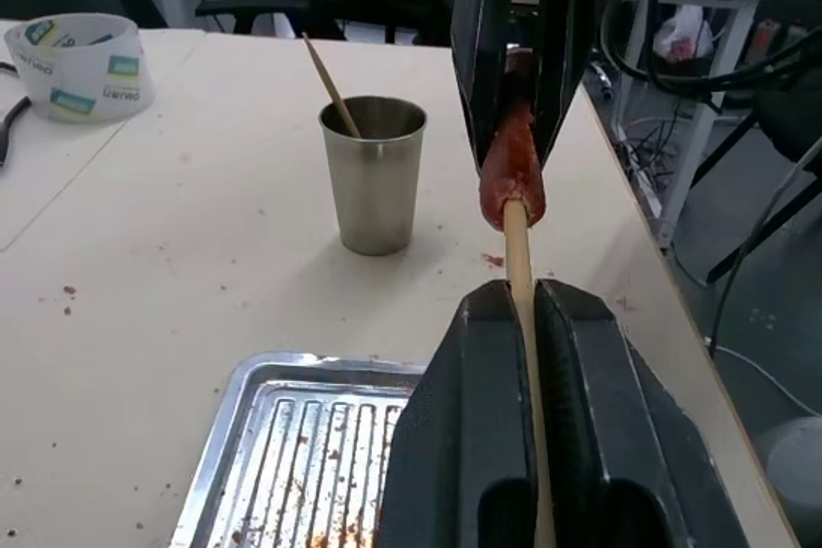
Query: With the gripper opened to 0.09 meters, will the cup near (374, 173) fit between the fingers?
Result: yes
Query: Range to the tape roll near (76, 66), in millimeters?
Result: 492 millimeters
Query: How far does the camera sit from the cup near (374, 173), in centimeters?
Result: 34.6 centimeters
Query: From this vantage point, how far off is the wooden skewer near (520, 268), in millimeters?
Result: 103 millimeters
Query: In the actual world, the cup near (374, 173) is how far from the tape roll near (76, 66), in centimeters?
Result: 33.1 centimeters
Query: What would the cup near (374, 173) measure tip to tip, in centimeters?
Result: 10.1 centimeters
